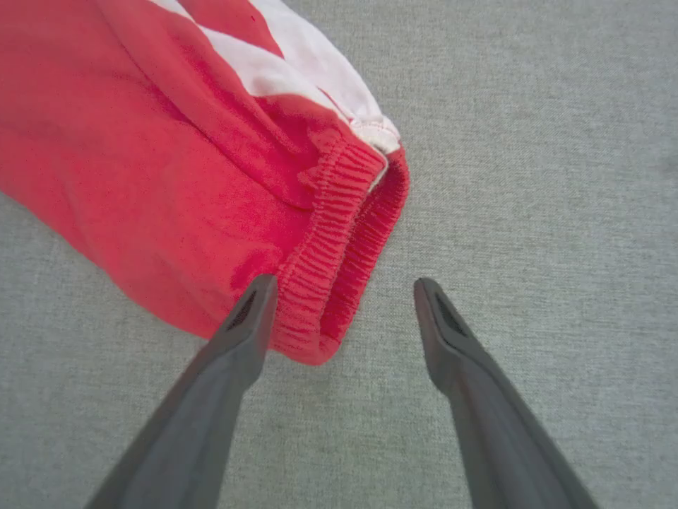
What's the camera's distance to pixel <611, 21>? (in centimetres)

~18.4 cm.

What's the depth of pixel <607, 225> in this frame? (in centimetres)

~15.3 cm.

Give me the depth of pixel <123, 134>. (in centimetres)

~15.3 cm.

How far into the scene is pixel <409, 484>, counting from the camera? (in centimetres)

~13.5 cm.

Estimate how far from the lens pixel <44, 39> is. (in centimetres)

~16.1 cm.

Does pixel <533, 307> lie beyond 7 cm of the camera?

Yes.

depth from camera for pixel <141, 415>
(in centimetres)

~14.5 cm.

What's the length of the vector from pixel <409, 484> to pixel <611, 21>? (in centimetres)

~25.3 cm.

